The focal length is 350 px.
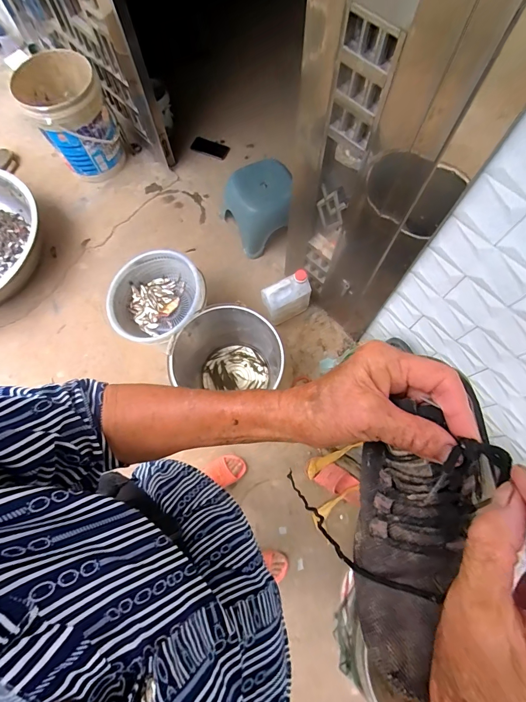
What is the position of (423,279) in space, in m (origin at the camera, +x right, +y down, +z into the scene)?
(0.374, -0.166, 0.802)

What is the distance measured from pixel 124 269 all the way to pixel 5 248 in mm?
655

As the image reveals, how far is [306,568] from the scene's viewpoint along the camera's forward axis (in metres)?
1.062

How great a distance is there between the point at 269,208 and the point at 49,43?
1225 millimetres

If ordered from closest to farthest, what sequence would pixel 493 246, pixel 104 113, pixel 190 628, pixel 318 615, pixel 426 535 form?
pixel 426 535, pixel 190 628, pixel 493 246, pixel 318 615, pixel 104 113

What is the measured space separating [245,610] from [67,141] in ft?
5.176

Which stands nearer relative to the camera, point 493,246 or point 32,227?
point 493,246

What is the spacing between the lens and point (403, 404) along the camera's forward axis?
20.7cm

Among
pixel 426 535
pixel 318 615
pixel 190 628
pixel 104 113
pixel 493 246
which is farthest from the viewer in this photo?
pixel 104 113

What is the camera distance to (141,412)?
274 millimetres

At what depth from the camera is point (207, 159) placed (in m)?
1.564

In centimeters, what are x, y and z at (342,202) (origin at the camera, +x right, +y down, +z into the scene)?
(19.4, -36.3, 84.4)

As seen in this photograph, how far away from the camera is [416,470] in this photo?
0.211 metres

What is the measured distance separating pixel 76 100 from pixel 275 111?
799 millimetres

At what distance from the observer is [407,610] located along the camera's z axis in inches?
8.01

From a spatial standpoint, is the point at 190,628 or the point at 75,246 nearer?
the point at 190,628

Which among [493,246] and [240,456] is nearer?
[493,246]

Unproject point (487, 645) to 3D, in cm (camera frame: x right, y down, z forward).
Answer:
(8.4, 11.1, 13.0)

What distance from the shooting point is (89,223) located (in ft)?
4.727

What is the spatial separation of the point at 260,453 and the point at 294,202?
2.885ft

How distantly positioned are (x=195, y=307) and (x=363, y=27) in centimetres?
69.9

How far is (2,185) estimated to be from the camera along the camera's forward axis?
4.318 feet

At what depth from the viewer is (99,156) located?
1.374m
